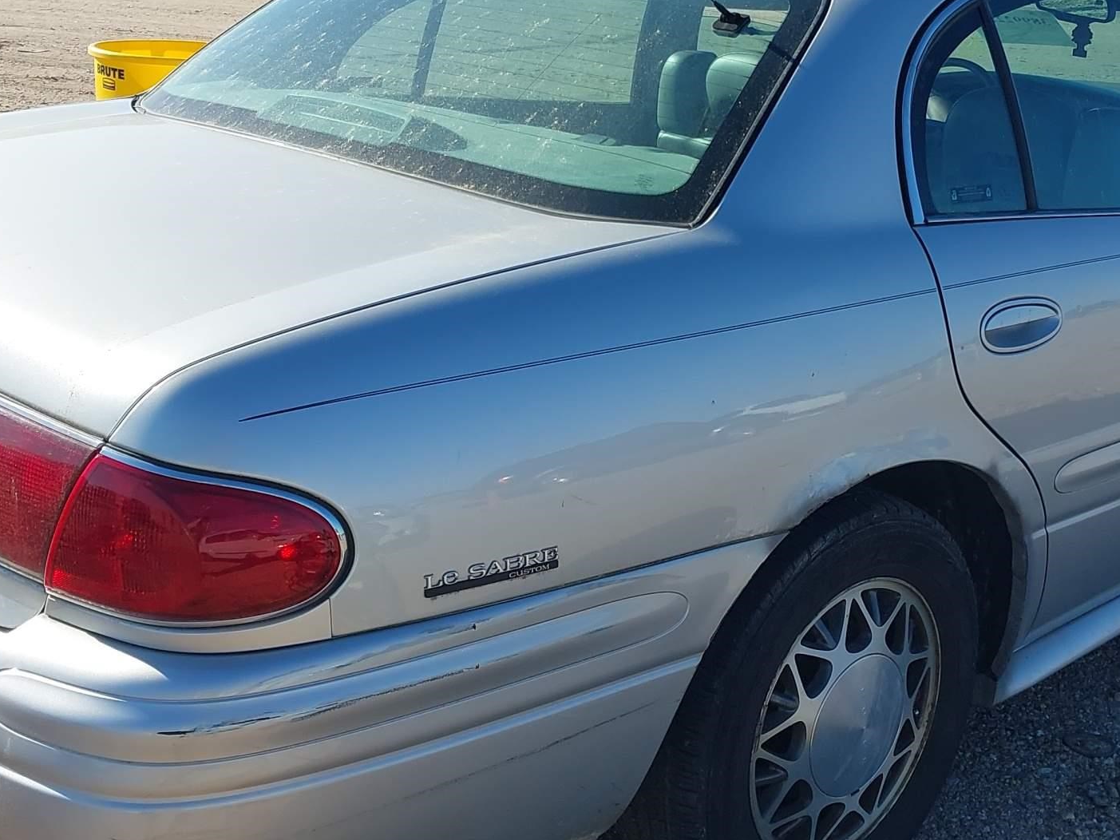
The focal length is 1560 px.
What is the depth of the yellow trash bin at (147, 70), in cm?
513.7
